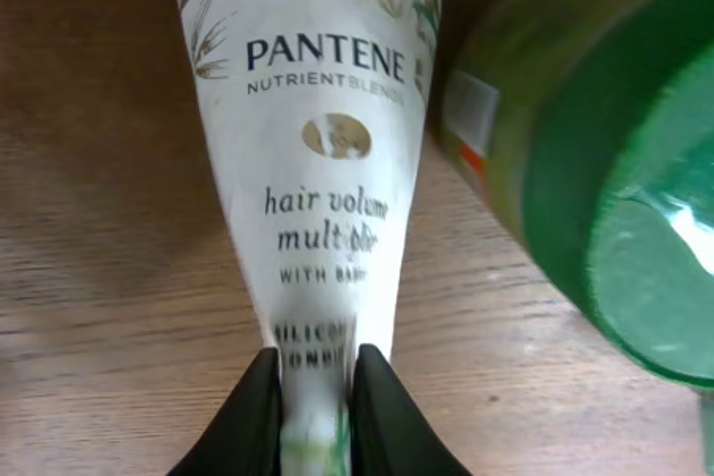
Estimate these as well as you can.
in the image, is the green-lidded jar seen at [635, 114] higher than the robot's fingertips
yes

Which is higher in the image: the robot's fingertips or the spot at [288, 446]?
the robot's fingertips

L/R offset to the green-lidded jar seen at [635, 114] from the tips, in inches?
right 1.7 in

